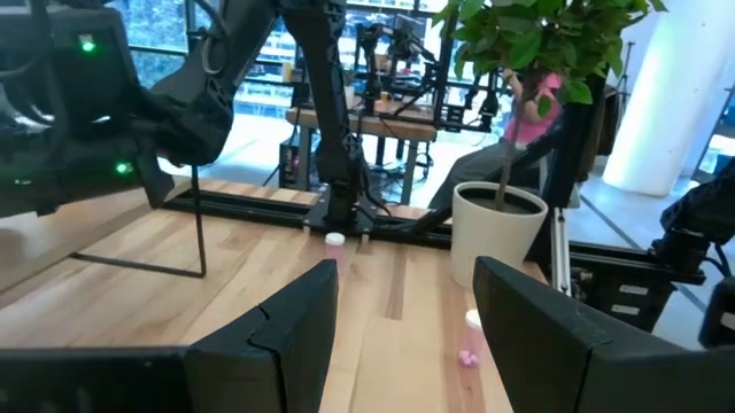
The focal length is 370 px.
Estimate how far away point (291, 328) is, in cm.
6.5
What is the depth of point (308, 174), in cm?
220.0
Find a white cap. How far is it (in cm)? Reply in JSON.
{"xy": [335, 239], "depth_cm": 54.2}
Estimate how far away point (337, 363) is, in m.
0.402
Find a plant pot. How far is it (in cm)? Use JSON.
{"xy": [494, 234], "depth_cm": 50.7}
